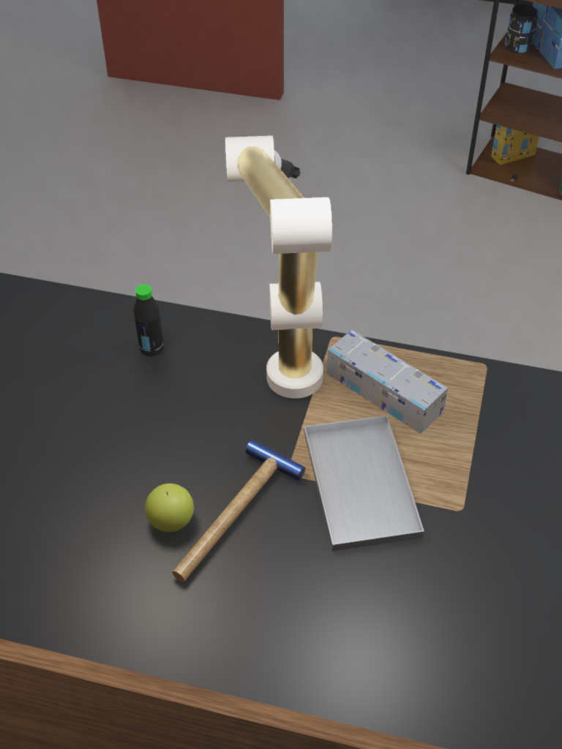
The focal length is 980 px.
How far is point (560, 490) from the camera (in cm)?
170.8
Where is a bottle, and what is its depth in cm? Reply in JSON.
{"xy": [148, 322], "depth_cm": 186.4}
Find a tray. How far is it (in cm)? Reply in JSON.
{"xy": [361, 483], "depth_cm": 171.4}
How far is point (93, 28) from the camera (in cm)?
429.3
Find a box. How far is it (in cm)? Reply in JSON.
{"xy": [386, 381], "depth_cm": 179.0}
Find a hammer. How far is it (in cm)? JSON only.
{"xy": [238, 504], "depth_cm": 166.0}
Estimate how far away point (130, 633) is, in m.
1.525
